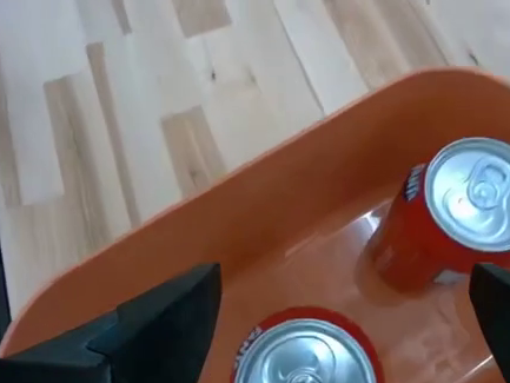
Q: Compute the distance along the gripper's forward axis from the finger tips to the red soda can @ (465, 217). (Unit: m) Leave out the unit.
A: 0.06
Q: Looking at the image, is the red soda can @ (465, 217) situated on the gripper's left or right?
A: right
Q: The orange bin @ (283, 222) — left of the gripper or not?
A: yes
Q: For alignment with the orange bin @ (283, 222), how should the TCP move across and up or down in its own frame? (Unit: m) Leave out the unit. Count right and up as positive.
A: -0.03, -0.04
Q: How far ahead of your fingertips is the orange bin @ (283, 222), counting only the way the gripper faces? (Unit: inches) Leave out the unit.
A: 6
